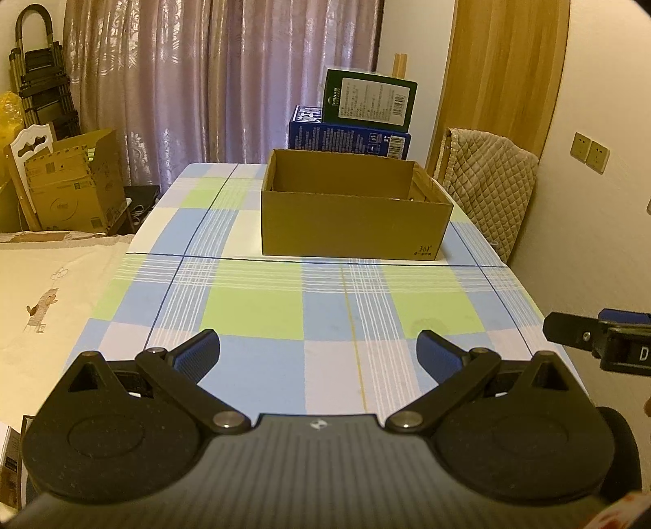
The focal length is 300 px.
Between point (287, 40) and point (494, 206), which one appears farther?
point (287, 40)

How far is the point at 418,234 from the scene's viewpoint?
1.765 feet

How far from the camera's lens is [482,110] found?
0.803 m

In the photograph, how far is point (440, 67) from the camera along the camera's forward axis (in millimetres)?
762

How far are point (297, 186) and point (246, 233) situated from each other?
0.177 metres

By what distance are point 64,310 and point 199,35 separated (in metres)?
1.433

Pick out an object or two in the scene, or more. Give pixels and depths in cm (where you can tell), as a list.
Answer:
- open brown cardboard box (354, 221): 51.1 cm
- blue box (350, 136): 65.0 cm
- quilted chair (488, 183): 90.3 cm
- checked tablecloth (252, 309): 44.3 cm
- green box (368, 102): 60.4 cm
- bed (49, 292)

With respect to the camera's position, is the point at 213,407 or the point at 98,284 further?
the point at 98,284

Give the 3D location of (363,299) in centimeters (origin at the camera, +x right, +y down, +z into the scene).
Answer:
(7.2, 6.6, 48.4)

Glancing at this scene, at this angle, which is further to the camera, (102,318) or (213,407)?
(102,318)

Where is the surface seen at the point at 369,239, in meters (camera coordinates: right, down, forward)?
(0.091, -0.035, 0.536)

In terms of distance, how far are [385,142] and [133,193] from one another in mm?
1607

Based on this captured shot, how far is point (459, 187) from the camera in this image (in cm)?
89.8

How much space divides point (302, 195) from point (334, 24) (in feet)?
4.363

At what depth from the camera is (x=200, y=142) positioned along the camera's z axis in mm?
1567

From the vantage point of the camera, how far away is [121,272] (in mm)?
466

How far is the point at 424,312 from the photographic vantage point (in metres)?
0.467

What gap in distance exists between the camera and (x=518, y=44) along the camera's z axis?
0.648 m
